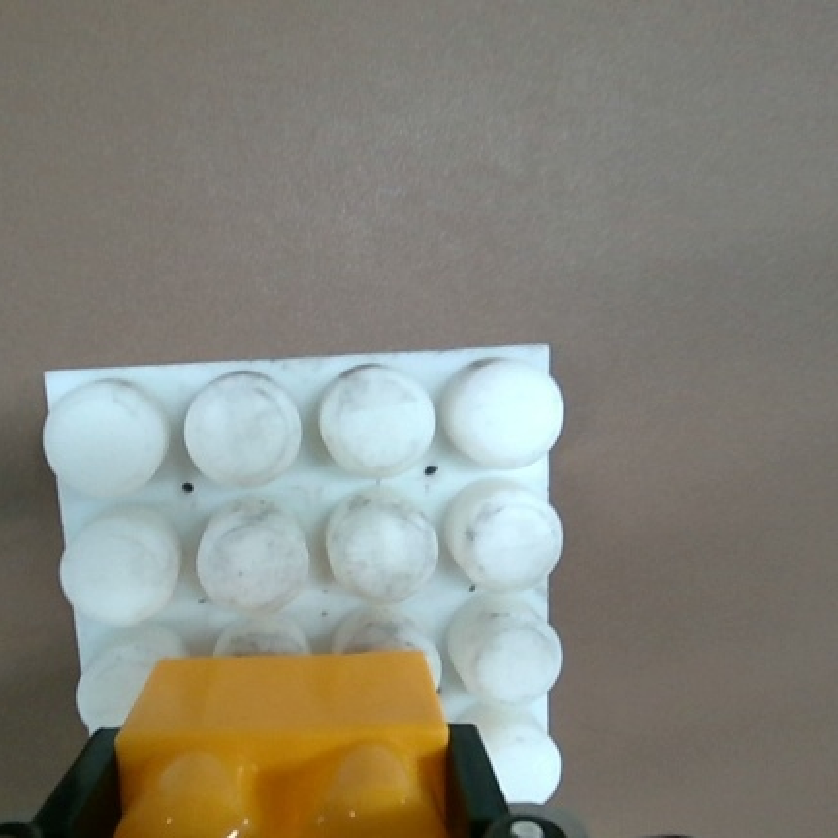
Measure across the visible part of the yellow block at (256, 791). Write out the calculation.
True size ≈ 6.0 cm
Endpoints: (122, 795), (442, 786)
Size in the image = √((442 − 122)² + (795 − 786)²) = 320 px
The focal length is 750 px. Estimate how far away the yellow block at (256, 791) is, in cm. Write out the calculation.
Depth = focal length × true size ÷ size in the image = 750 × 6.0 ÷ 320 = 14.1 cm
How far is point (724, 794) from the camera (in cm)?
23.0
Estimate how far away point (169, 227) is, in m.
0.185
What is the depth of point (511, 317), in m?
0.197
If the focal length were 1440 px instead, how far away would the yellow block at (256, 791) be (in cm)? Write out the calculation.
Depth = focal length × true size ÷ size in the image = 1440 × 6.0 ÷ 320 = 27.0 cm
